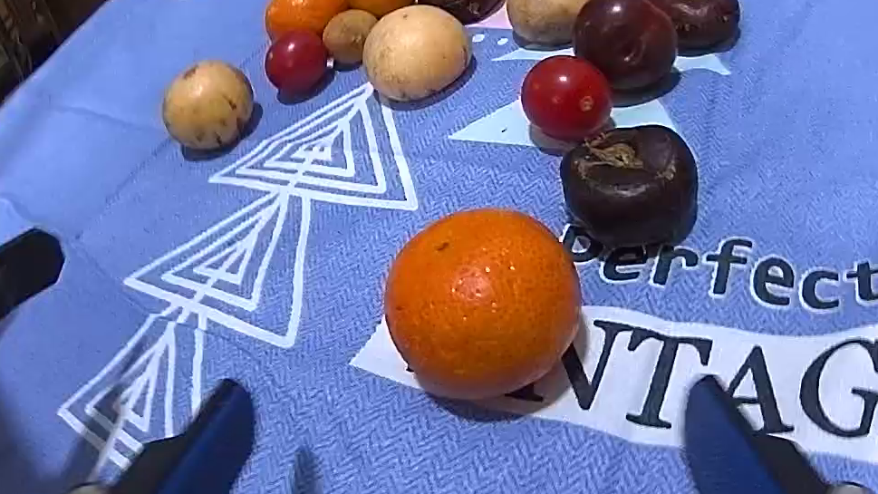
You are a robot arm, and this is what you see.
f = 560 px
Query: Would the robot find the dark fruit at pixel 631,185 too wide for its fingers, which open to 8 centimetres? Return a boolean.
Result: false
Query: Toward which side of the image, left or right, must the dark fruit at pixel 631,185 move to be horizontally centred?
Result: left
